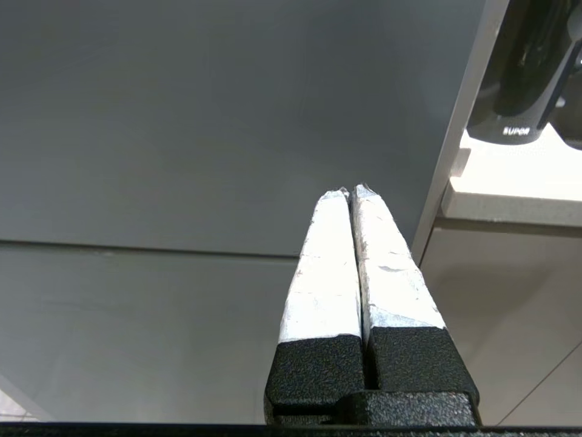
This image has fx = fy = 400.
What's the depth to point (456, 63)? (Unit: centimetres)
32.7 centimetres
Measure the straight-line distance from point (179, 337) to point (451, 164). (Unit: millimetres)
484 millimetres
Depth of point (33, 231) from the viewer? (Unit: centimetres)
49.4 centimetres
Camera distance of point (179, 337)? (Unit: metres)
0.634 metres
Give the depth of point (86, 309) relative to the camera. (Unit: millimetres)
596 millimetres
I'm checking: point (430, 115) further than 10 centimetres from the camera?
yes
